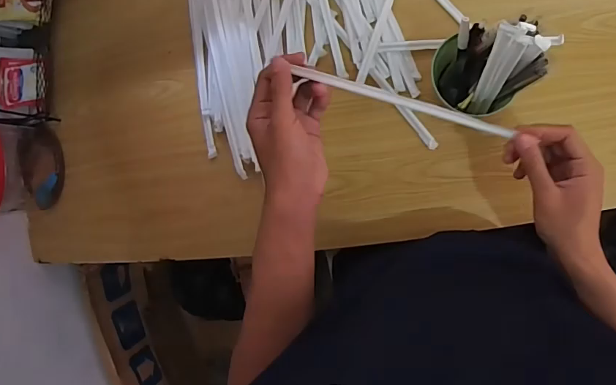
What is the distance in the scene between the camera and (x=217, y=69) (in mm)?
584

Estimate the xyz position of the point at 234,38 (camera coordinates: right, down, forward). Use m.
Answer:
(-0.106, -0.196, 0.567)

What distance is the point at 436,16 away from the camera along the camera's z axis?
508 millimetres

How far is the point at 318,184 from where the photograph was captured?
0.428 metres

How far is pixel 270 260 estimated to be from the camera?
1.349 feet

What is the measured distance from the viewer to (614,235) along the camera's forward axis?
1.121 meters

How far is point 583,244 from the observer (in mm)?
341

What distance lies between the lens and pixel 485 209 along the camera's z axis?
20.45 inches

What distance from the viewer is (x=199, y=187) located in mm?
620

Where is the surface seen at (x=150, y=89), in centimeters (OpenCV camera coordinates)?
(-25.0, -14.5, 65.0)

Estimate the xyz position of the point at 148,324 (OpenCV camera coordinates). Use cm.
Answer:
(-38.8, 30.2, 97.2)

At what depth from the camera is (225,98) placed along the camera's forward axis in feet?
1.901

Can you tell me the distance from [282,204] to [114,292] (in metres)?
0.661
